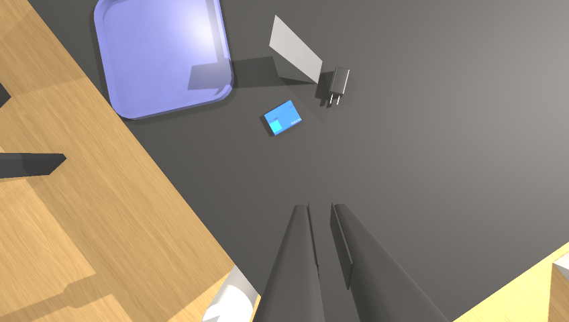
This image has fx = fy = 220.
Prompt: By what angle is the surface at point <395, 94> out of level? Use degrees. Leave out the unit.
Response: 0

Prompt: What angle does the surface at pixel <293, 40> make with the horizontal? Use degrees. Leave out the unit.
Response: 57

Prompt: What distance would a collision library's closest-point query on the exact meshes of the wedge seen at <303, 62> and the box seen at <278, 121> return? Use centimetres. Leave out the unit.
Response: 4.1

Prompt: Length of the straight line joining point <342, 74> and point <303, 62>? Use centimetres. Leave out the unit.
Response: 7.5

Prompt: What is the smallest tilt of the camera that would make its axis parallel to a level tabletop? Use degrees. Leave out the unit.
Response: 85

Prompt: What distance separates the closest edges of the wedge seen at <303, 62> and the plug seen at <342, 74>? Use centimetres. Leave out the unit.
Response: 2.5

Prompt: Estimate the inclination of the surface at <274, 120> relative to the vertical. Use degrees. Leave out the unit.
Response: 90

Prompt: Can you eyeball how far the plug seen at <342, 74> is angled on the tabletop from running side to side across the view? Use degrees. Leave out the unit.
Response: 76

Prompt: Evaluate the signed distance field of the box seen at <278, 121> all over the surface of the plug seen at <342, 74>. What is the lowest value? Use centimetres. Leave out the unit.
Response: 6.0

